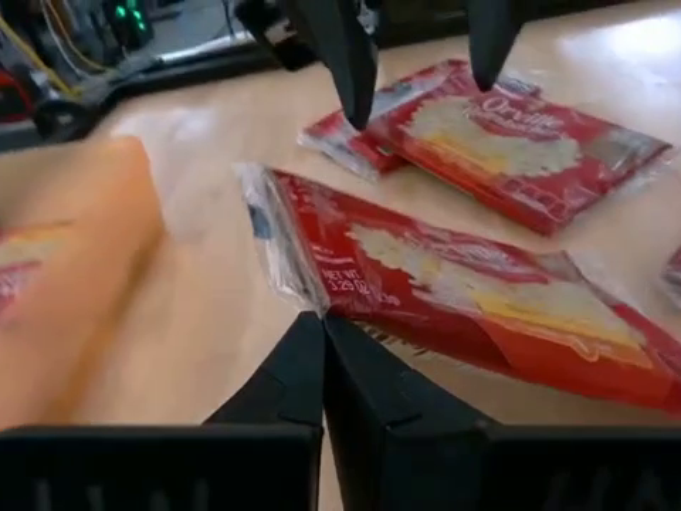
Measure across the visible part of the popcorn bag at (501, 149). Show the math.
Real size ~ 15.5 cm
Endpoints: (391, 109), (610, 190)
Apparent size = sqrt((610 - 391)**2 + (190 - 109)**2) = 233 px
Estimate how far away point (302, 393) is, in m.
0.067
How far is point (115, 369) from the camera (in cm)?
24.0
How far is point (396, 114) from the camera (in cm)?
33.8
